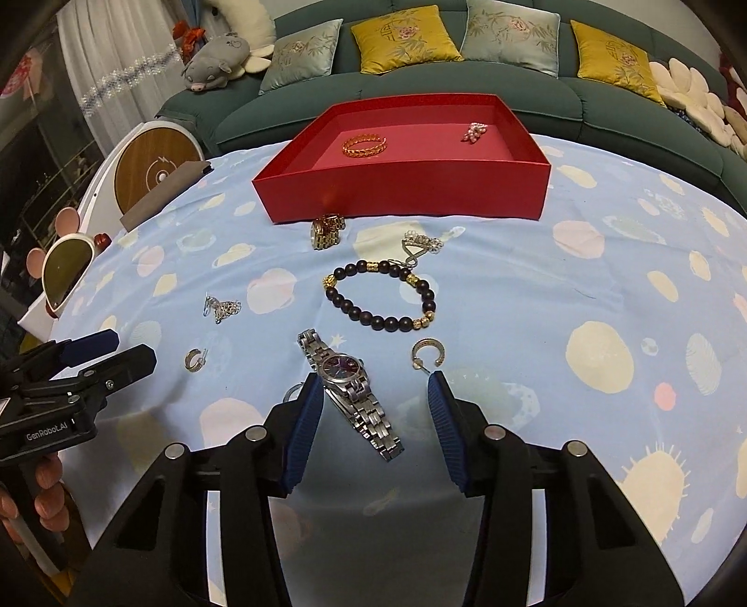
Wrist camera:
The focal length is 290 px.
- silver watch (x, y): (348, 378)
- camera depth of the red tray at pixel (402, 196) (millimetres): 207
